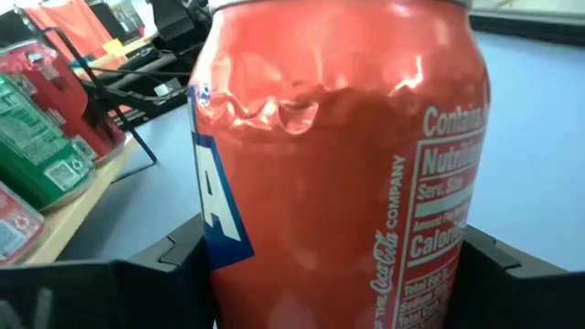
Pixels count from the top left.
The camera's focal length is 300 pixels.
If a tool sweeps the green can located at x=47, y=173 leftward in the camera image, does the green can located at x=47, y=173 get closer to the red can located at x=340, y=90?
no
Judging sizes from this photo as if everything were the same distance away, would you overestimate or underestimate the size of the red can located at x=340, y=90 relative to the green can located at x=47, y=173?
overestimate
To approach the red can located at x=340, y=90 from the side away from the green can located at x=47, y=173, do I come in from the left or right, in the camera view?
right
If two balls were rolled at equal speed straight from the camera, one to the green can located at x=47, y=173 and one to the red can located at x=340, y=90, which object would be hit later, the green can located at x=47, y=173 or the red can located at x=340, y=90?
the green can
